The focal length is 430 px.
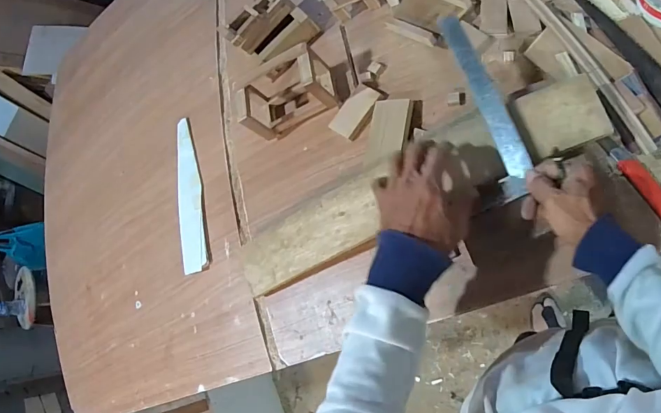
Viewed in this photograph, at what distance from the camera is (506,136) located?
44.4 centimetres

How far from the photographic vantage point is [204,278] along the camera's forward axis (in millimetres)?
741

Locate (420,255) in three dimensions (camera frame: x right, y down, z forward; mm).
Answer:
(87, 47, 405)

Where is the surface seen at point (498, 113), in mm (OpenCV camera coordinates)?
(181, -111, 455)

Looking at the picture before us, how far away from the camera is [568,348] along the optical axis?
1.234 ft

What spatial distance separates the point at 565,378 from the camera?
1.063 ft

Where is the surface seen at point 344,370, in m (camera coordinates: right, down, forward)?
(0.009, 0.148, 0.373)

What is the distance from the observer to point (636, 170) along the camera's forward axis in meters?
0.435

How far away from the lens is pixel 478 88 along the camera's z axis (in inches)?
18.66

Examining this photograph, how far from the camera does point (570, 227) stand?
1.162 ft

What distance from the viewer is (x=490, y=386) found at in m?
0.426

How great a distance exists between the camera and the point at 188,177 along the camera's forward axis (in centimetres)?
79.8
